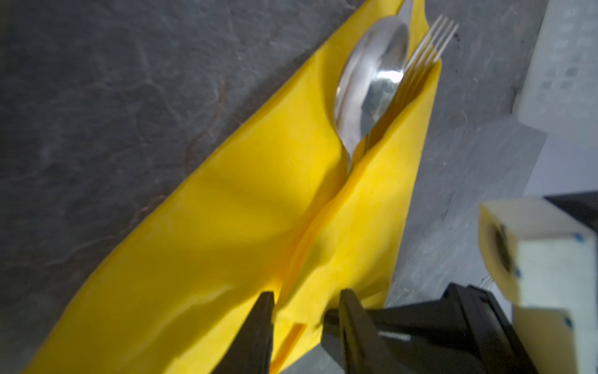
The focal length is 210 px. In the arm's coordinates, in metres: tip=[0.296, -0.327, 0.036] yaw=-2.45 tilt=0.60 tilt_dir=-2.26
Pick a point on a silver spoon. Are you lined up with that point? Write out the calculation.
Silver spoon: pixel (374, 68)
Where the gripper would land if lowered straight down: (292, 294)
Offset right in the image ≈ 0.035 m
Offset up in the image ≈ 0.091 m
Image right, in the arm's axes = (cos(yaw), sin(yaw)) = (cos(-2.45), sin(-2.45)) = (-0.770, -0.638)
Image up, in the arm's axes = (-sin(yaw), cos(yaw)) = (0.638, -0.770)
Move = offset right × image right + offset up × image up = 0.035 × (-0.770, -0.638) + 0.091 × (0.638, -0.770) = (0.031, -0.092) m
Target = tip + move = (0.296, -0.327) + (0.031, -0.092) = (0.327, -0.419) m
Length of the move = √(0.031² + (-0.092)²) = 0.097 m
Lined up (within 0.02 m)? 0.097 ≥ 0.02, so no
